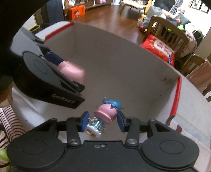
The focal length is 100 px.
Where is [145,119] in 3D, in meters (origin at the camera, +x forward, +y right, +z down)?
(0.209, 0.098, 0.069)

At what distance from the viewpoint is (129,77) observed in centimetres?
25.0

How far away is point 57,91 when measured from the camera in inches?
3.12

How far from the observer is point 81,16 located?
2.022 m

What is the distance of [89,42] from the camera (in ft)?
0.792

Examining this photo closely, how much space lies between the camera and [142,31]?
1919mm

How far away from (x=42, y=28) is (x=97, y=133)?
2413 millimetres

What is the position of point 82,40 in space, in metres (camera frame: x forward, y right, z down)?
(0.248, -0.059, -0.139)

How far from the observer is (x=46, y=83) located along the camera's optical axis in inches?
2.61

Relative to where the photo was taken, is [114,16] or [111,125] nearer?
[111,125]

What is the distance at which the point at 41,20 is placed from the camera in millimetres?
1403

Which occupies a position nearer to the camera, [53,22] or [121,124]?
[121,124]

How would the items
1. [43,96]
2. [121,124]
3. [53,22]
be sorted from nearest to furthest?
[43,96] < [121,124] < [53,22]

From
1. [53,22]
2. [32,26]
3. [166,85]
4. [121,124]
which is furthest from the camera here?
[53,22]

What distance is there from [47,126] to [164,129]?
0.105m

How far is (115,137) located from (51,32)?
261mm

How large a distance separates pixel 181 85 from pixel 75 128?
0.184 meters

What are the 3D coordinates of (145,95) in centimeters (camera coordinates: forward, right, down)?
(24.2, 11.1, 1.3)

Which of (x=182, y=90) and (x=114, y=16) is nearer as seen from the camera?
(x=182, y=90)

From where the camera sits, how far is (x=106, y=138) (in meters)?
0.188

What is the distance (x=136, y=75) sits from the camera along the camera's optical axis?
0.229 m

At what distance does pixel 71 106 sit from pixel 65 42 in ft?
0.607

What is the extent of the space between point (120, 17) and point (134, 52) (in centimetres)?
286.8
